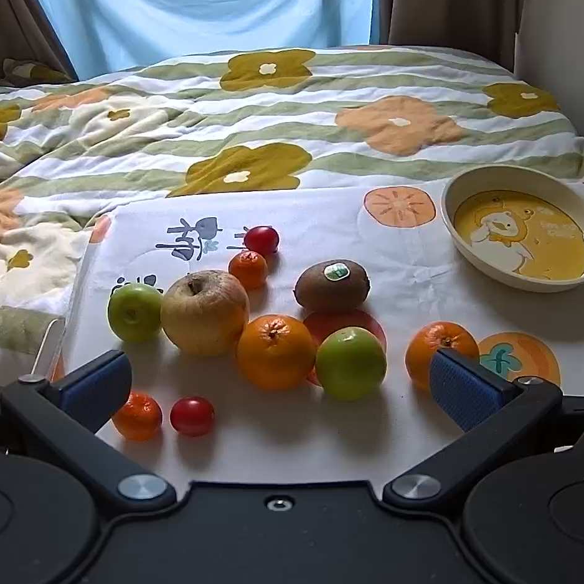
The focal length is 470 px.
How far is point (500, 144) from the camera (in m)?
0.927
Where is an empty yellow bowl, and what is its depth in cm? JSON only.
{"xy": [526, 234], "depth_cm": 45.3}
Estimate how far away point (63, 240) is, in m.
0.797
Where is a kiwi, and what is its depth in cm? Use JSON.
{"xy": [332, 285], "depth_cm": 38.7}
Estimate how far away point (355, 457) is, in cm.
30.5
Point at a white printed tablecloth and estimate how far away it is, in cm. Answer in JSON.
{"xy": [413, 439], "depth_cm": 31.0}
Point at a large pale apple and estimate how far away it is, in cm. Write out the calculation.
Position in the image: (205, 313)
Edges: (160, 313), (249, 313)
Size in pixels = 249 − 160 = 89 px
Real size ≈ 6.9 cm
Distance = focal length × real size ÷ size in pixels = 470 × 6.9 ÷ 89 = 36.4 cm
